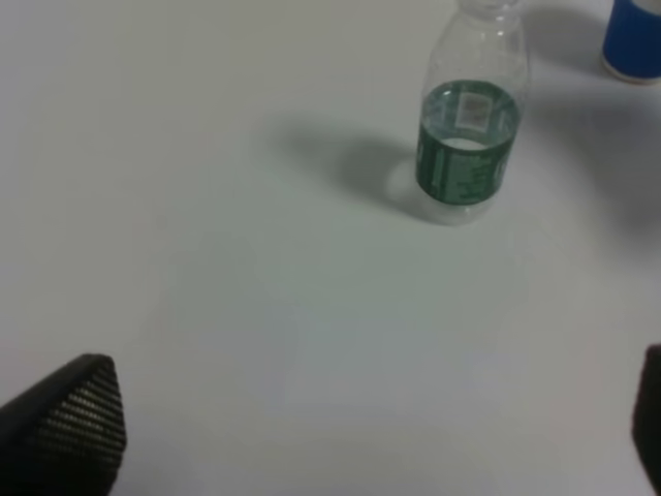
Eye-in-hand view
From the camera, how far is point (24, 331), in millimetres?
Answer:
Looks like 371 millimetres.
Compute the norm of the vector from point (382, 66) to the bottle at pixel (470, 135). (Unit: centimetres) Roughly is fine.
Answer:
Straight line: 18 centimetres.
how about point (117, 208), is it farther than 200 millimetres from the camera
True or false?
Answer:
True.
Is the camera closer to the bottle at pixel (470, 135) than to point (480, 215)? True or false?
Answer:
True.
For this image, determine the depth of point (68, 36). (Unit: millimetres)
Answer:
That's 547 millimetres.
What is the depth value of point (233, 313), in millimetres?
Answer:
Around 379 millimetres.
